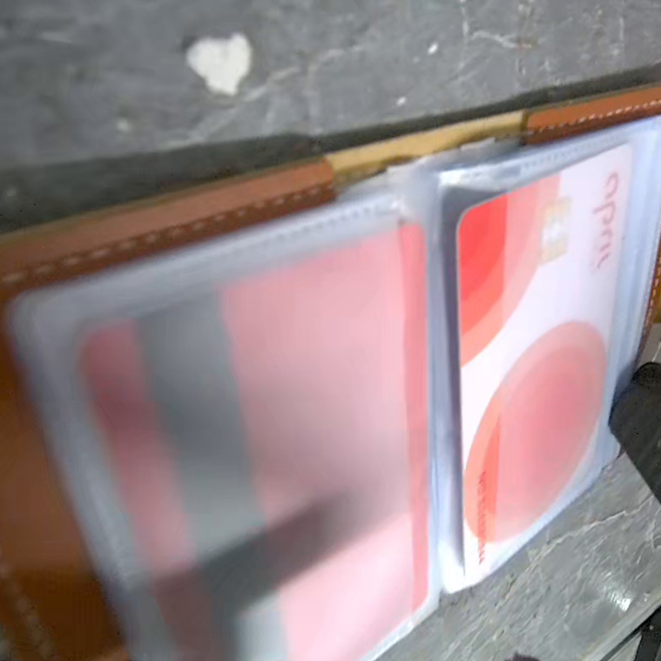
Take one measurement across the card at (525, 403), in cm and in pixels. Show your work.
Actual span ≈ 8.8 cm
Edge pixels: (512, 552), (546, 176)
Span in pixels = √((546 − 512)² + (552 − 176)²) = 378 px
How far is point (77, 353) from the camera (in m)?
0.067
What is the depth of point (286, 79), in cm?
8.2
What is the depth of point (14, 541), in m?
0.072
